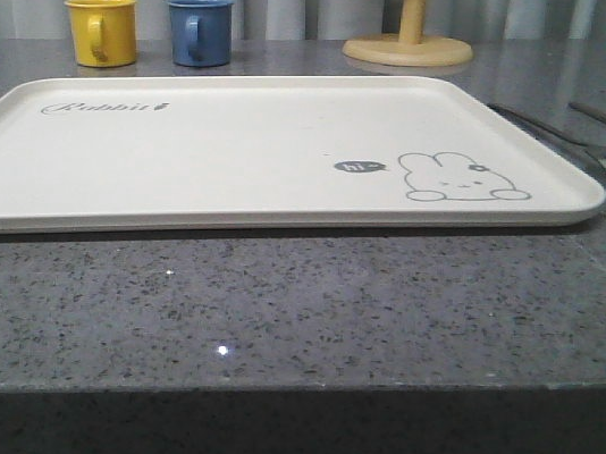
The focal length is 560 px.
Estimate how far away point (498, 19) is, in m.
0.82
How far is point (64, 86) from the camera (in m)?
0.50
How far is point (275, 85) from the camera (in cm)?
50.8
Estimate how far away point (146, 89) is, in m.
0.51
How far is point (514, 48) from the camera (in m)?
0.78
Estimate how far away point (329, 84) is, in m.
0.51
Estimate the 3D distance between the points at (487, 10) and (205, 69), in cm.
47.3
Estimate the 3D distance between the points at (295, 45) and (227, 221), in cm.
55.7
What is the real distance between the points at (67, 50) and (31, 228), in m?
0.58
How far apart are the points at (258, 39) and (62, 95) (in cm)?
40.2
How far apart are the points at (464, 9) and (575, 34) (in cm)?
15.3
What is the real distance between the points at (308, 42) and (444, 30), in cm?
19.4
